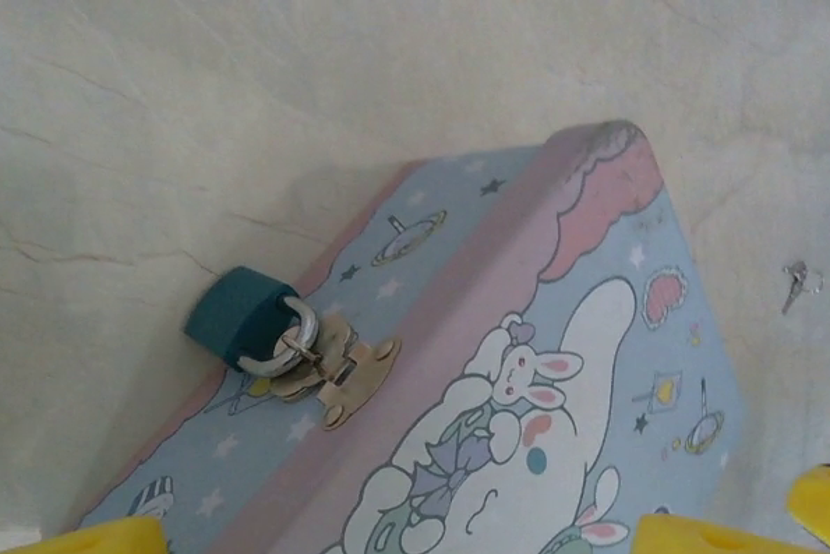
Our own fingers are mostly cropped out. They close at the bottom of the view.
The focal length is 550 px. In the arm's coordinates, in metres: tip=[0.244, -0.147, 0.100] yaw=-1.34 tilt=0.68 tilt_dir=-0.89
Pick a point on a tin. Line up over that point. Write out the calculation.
Tin: pixel (514, 462)
Spot straight below the gripper: (366, 521)
Gap right in the picture ≈ 0.037 m
Gap up in the picture ≈ 0.001 m
Picture right, in the arm's axes = (cos(yaw), sin(yaw)) = (cos(-1.34), sin(-1.34)) = (0.229, -0.973)
Picture up, in the arm's axes = (-sin(yaw), cos(yaw)) = (0.973, 0.229)
Move = gap right × picture right + gap up × picture up = 0.037 × (0.229, -0.973) + 0.001 × (0.973, 0.229) = (0.009, -0.036) m
Target = tip + move = (0.244, -0.147) + (0.009, -0.036) = (0.253, -0.183) m
Distance to move = √(0.009² + (-0.036)²) = 0.037 m
Already lined up (within 0.02 m)? 0.037 ≥ 0.02, so no
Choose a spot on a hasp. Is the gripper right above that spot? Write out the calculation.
Hasp: pixel (335, 371)
Spot straight below the gripper: (366, 521)
Gap right in the picture ≈ 0.005 m (measured in the arm's xy plane; from this camera angle, the point appears left of the landing spot)
Gap up in the picture ≈ 0.023 m
Picture right, in the arm's axes = (cos(yaw), sin(yaw)) = (cos(-1.34), sin(-1.34)) = (0.229, -0.973)
Picture up, in the arm's axes = (-sin(yaw), cos(yaw)) = (0.973, 0.229)
Move = gap right × picture right + gap up × picture up = 0.005 × (0.229, -0.973) + 0.023 × (0.973, 0.229) = (0.024, 0.000) m
Target = tip + move = (0.244, -0.147) + (0.024, 0.000) = (0.268, -0.147) m
Distance to move = √(0.024² + 0.000²) = 0.024 m
Lined up (within 0.02 m)? 0.024 ≥ 0.02, so no
